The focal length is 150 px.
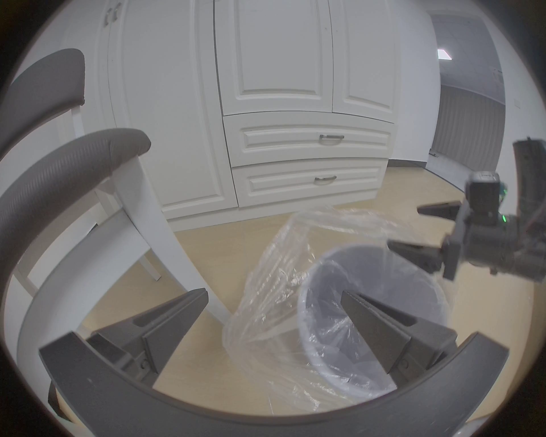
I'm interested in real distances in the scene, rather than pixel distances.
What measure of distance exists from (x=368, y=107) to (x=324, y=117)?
0.24 meters

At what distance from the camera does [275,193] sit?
2.072 ft

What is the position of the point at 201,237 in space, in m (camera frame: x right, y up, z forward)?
(-0.317, -0.085, 0.611)

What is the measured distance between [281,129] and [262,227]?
1.320 ft

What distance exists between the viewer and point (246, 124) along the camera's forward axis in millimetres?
437

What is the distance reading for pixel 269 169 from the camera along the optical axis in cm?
55.8

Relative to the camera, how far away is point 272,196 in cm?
64.0

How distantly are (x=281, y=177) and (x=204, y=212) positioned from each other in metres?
0.37

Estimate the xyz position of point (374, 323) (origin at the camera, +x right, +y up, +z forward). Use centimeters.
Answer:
(5.0, -5.1, 5.3)

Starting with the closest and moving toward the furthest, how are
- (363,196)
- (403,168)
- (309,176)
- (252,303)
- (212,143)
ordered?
1. (252,303)
2. (212,143)
3. (309,176)
4. (363,196)
5. (403,168)

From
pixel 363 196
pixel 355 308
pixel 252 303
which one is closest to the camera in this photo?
pixel 355 308

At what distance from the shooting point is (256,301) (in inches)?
14.99

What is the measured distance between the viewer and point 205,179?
1.723 feet

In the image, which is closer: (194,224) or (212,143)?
(212,143)

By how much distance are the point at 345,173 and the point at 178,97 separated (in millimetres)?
732

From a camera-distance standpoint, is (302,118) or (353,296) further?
(302,118)

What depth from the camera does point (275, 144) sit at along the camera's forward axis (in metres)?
0.50

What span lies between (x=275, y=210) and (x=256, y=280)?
13.94 inches

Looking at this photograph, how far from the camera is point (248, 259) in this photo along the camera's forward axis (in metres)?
0.51

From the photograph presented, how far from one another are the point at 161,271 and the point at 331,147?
2.732 feet

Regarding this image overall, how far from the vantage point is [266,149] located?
0.50 meters

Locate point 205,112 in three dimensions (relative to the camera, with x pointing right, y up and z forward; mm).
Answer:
(-217, 343, 387)

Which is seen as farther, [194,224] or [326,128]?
[194,224]
